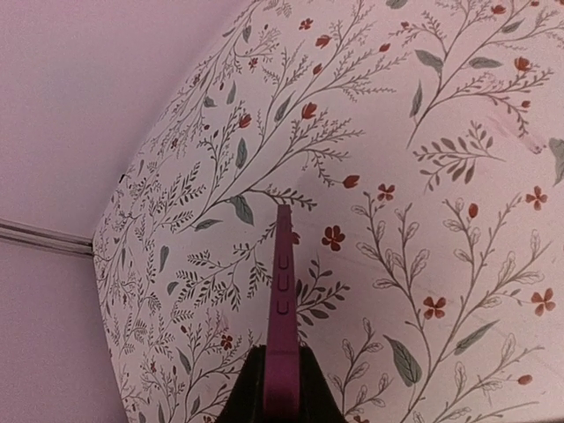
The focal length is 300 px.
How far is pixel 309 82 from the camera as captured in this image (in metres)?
0.239

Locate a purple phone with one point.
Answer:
(282,291)

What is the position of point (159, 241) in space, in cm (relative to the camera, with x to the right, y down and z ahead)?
(-13.8, 4.0, 33.0)

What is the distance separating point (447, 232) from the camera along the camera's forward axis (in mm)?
150

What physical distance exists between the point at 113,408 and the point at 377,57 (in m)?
0.582

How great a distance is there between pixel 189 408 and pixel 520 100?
1.213 feet

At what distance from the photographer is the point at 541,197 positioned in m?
0.118

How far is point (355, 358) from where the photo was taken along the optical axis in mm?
165

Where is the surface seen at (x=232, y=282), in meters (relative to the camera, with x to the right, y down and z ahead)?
(-0.039, 0.062, 0.243)

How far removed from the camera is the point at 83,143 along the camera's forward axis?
0.399m

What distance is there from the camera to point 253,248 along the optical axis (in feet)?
0.777

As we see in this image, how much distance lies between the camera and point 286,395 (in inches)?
2.47

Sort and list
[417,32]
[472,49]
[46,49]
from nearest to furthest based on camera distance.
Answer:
[472,49]
[417,32]
[46,49]

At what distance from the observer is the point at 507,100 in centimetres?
13.7

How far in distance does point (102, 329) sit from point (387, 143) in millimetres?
550

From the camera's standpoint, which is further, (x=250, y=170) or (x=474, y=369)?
(x=250, y=170)

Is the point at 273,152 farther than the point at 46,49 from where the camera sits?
No

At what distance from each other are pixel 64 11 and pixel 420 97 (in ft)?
1.349
